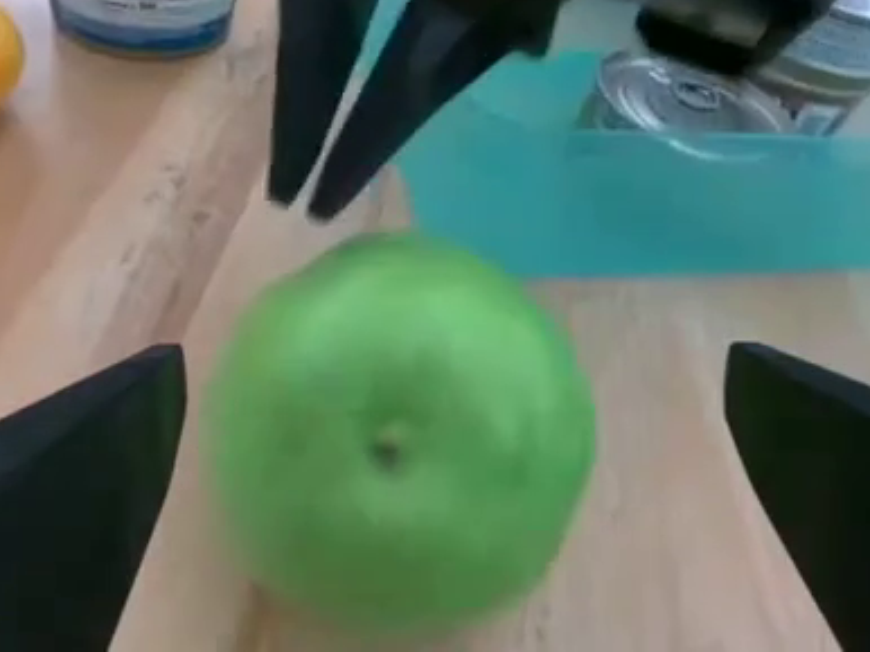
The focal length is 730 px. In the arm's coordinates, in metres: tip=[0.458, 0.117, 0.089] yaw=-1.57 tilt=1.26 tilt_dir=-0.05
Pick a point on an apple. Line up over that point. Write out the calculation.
Apple: pixel (397, 432)
Where the gripper would land: (432, 443)
Offset right in the image ~ -0.006 m
Offset up in the image ~ 0.001 m
Image right, in the arm's axes = (cos(yaw), sin(yaw)) = (cos(-1.57), sin(-1.57)) = (0.001, -1.000)
Image up, in the arm's axes = (-sin(yaw), cos(yaw)) = (1.000, 0.001)
Move = offset right * image right + offset up * image up = -0.006 * (0.001, -1.000) + 0.001 * (1.000, 0.001) = (0.001, 0.006) m
New position = tip + move = (0.458, 0.117) + (0.001, 0.006) = (0.459, 0.123) m
Distance to move = sqrt(0.001**2 + 0.006**2) = 0.006 m
Lined up already (within 0.02 m)? 0.006 < 0.02, so yes
